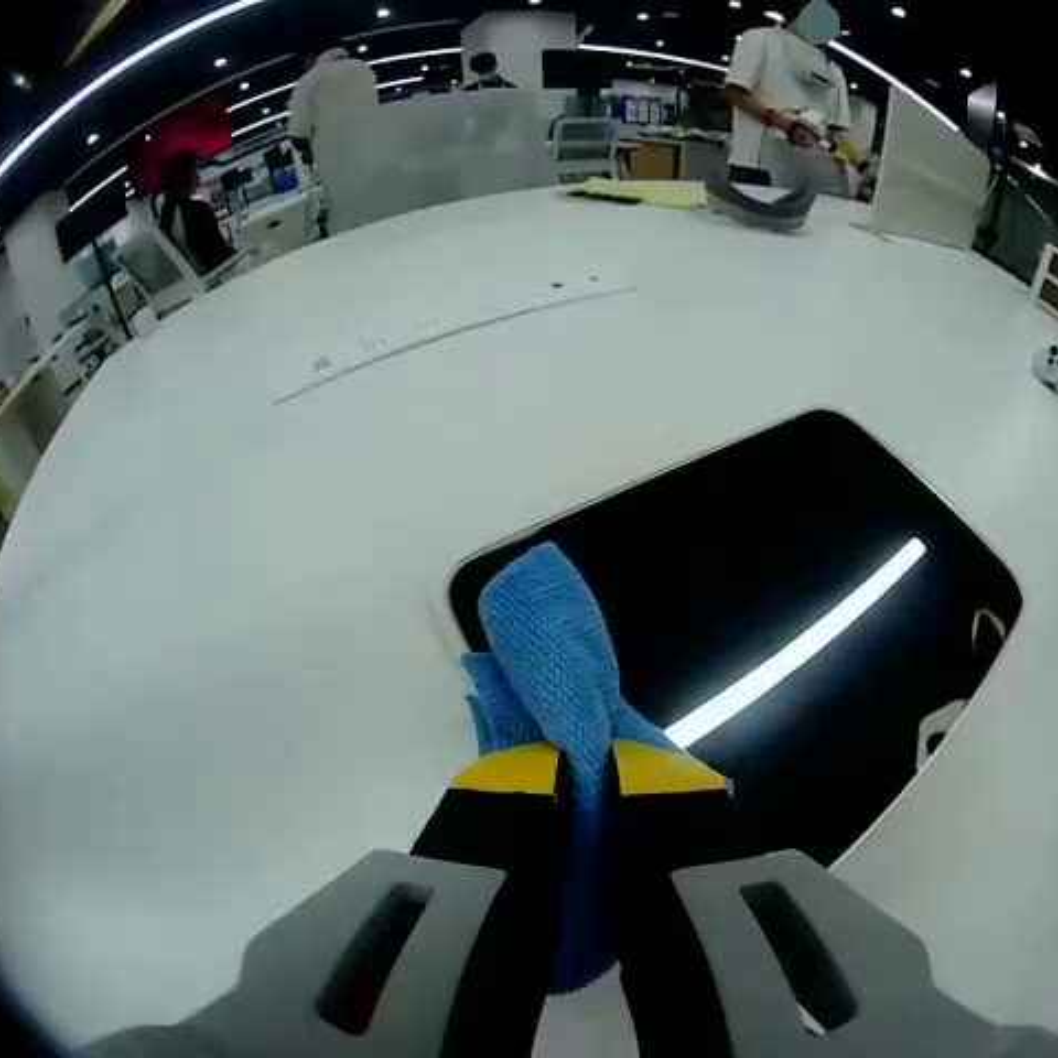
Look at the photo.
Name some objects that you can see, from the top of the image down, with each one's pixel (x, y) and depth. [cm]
1. white chair: [583, 150]; 202.3 cm
2. yellow paper: [682, 195]; 64.8 cm
3. gray curved stand: [787, 212]; 49.1 cm
4. black glossy tablet: [792, 605]; 15.5 cm

